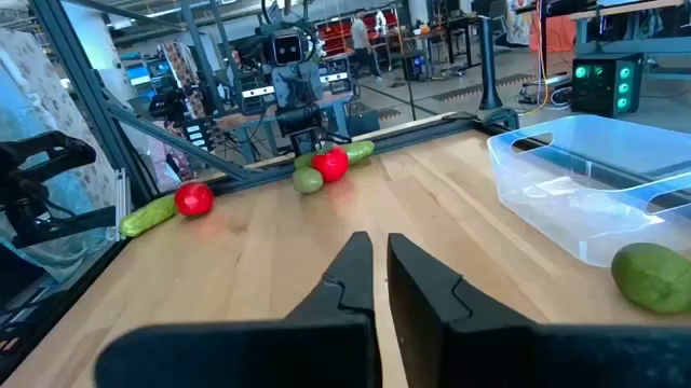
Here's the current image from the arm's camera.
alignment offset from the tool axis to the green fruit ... 21.2 centimeters right, 8.7 centimeters down.
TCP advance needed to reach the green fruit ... 11.9 centimeters.
